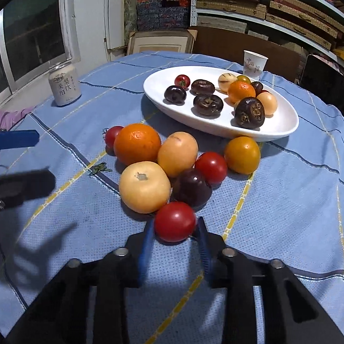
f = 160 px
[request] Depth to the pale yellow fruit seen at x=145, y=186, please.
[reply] 118 mm
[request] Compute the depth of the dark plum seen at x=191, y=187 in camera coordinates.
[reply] 123 mm
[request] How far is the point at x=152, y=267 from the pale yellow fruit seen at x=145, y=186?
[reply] 62 mm
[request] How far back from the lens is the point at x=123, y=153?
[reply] 144 mm
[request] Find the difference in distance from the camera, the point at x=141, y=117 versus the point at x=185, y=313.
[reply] 141 mm
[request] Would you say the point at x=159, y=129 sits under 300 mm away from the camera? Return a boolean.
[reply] true
